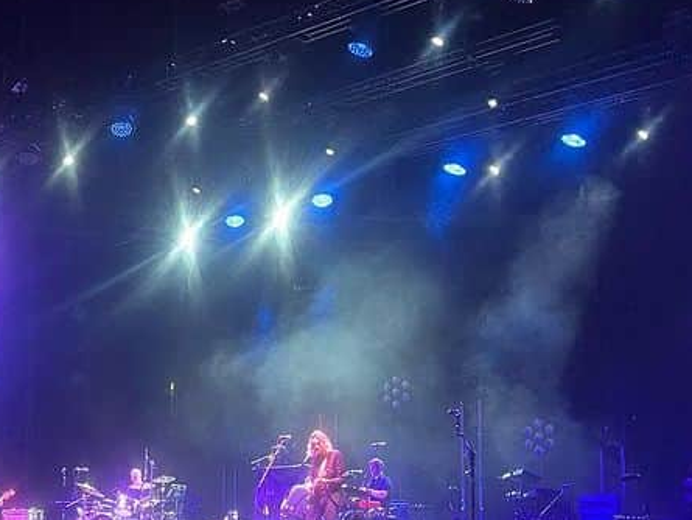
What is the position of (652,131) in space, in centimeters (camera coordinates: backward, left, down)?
(-1930, -463, -191)

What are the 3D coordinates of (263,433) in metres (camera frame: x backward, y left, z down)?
(-22.99, 1.62, 3.42)

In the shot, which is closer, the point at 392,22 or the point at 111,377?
the point at 392,22

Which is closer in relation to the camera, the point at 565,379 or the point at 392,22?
the point at 392,22

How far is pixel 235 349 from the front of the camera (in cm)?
2323

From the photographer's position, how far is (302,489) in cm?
1673

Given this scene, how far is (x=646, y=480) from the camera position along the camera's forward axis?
1911 cm

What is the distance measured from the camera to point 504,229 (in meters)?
21.4

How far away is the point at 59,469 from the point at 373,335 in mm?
6773

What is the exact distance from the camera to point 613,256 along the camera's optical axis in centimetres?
2003

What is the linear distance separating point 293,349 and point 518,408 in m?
4.52

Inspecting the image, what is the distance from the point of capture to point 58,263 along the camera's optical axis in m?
23.1

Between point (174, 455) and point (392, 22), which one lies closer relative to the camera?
point (392, 22)

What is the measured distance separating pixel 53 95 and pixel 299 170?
4679 millimetres

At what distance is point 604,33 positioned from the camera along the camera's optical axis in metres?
16.1

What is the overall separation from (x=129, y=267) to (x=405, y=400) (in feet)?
20.1

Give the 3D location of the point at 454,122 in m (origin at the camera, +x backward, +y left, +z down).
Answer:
(-19.13, -1.64, -2.11)

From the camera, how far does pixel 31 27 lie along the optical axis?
17.0 meters

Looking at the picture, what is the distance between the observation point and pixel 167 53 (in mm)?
16406

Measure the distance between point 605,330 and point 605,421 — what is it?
1484 mm

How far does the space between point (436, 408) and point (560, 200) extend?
170 inches
